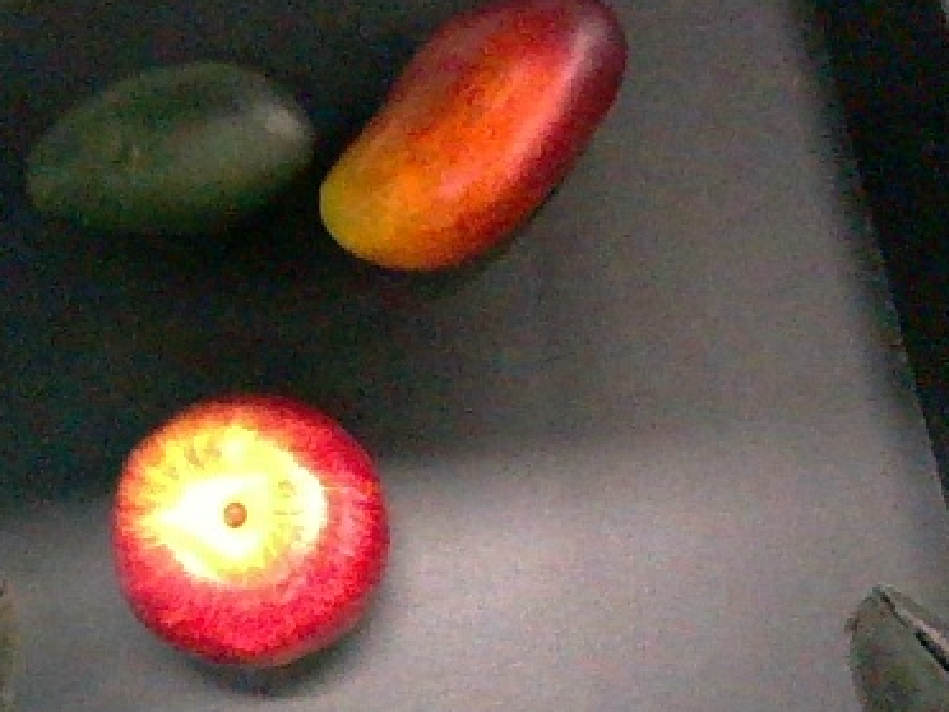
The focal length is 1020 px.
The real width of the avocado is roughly 0.055 meters.
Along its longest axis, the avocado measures 0.096 meters.
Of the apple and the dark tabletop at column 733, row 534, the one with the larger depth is the dark tabletop.
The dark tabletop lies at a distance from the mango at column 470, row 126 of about 0.160 meters.
